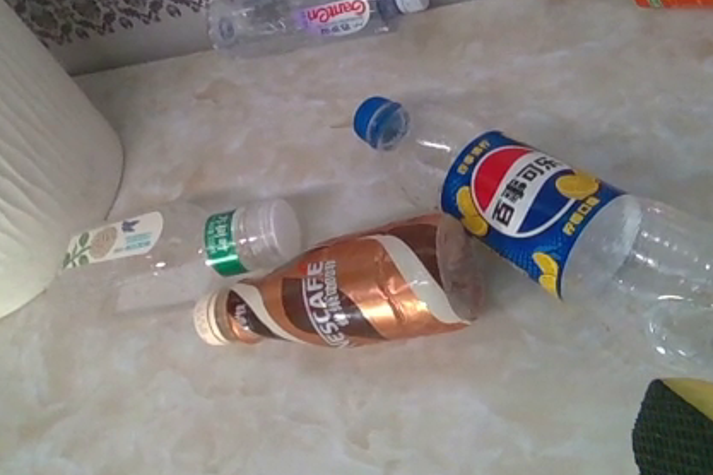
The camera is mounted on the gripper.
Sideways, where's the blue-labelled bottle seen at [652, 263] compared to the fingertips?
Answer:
right 153 mm
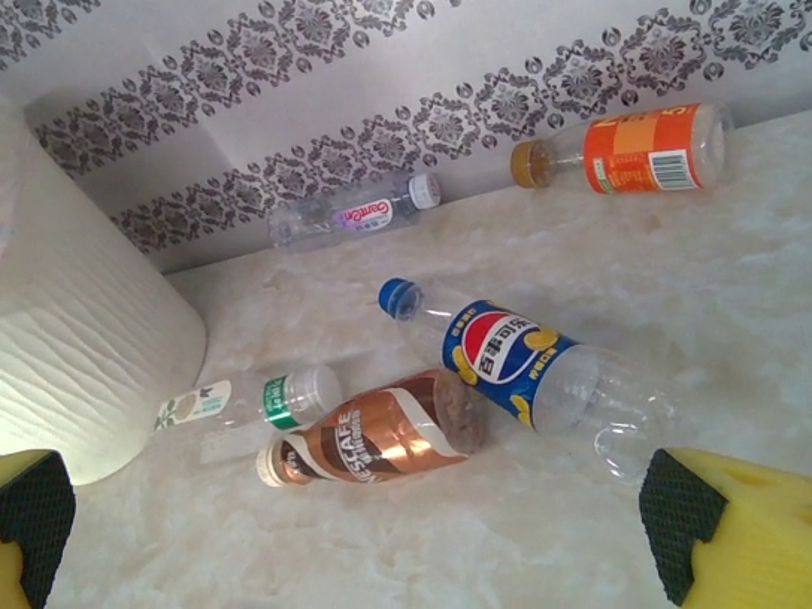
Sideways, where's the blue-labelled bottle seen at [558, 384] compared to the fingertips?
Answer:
right 112 mm
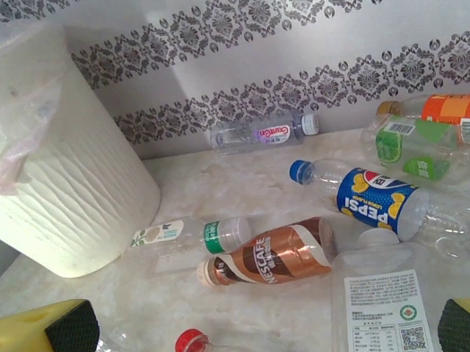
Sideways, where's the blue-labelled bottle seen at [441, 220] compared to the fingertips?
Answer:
right 157 mm
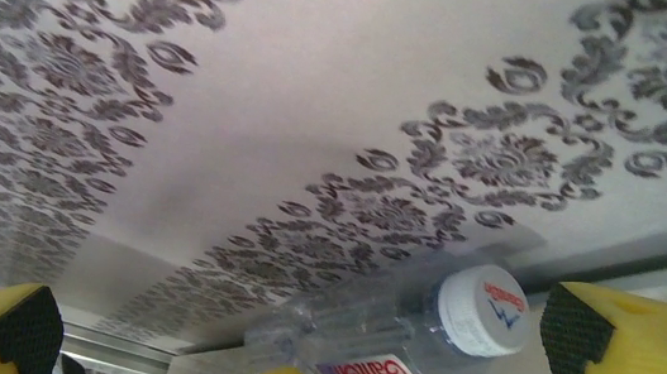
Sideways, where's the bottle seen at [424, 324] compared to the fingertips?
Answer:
right 49 mm
